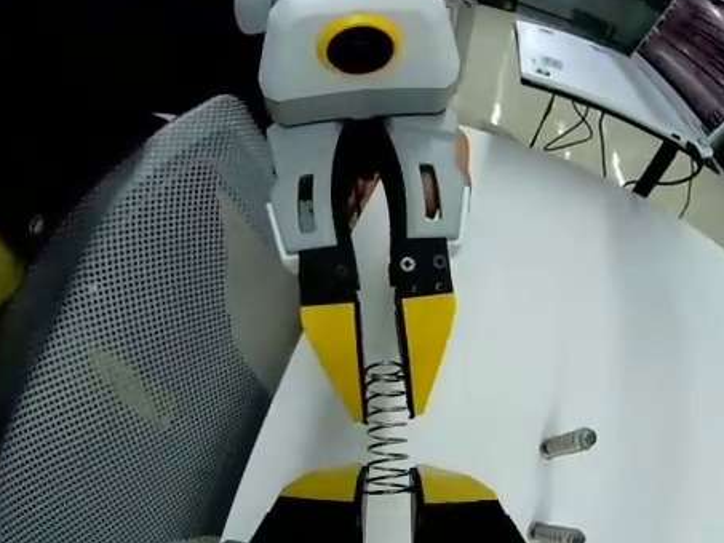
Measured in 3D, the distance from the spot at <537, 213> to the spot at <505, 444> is 25.6 centimeters.
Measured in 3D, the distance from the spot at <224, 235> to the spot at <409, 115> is 14.8 centimeters.
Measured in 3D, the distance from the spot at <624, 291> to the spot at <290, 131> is 35.2 centimeters.
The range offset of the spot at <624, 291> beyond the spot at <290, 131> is 15.0 centimeters.
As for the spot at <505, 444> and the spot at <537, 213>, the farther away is the spot at <537, 213>.
